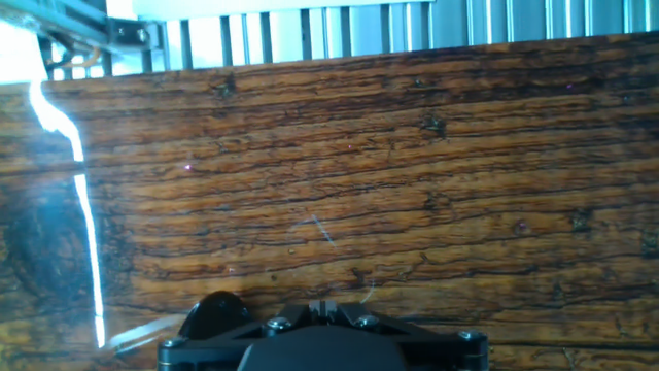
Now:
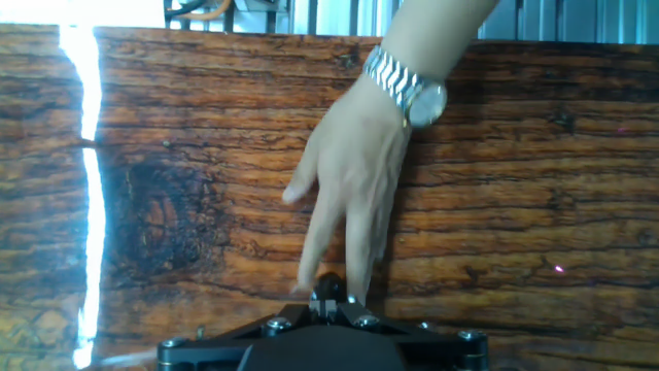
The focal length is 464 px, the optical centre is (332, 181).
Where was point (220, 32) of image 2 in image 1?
[101, 77]
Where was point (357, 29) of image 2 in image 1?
[231, 59]
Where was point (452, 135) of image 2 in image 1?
[330, 150]
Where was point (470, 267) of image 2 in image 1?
[356, 269]
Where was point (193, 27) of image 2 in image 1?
[75, 75]
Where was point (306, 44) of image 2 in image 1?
[183, 79]
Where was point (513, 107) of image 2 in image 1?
[385, 118]
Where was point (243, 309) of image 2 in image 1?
[154, 324]
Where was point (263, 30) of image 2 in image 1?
[141, 70]
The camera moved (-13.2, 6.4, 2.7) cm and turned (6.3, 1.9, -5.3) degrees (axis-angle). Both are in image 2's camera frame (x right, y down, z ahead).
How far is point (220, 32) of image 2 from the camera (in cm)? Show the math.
In image 1: (101, 77)
Lens distortion: small
With the camera's turn undone = (101, 77) rotated by (-6.3, -1.9, 5.3) degrees = (95, 107)
Disparity in x = 95 - 220 = -125 px
Pixels from centre = 95 - 332 = -237 px
Depth = (focal length * move right - pixels from centre * move ahead) / disparity = (464 * (-13.2) - (-237) * 2.7) / (-125) = (-6124.8 - (-639.9)) / (-125) = -5484.9 / (-125) = 43.9 cm
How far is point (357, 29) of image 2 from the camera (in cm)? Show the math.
In image 1: (231, 59)
Lens distortion: small
With the camera's turn undone = (231, 59) rotated by (-6.3, -1.9, 5.3) degrees = (227, 102)
Disparity in x = 227 - 357 = -130 px
Pixels from centre = 227 - 332 = -105 px
Depth = (focal length * move right - pixels from centre * move ahead) / disparity = (464 * (-13.2) - (-105) * 2.7) / (-130) = (-6124.8 - (-283.5)) / (-130) = -5841.3 / (-130) = 44.9 cm
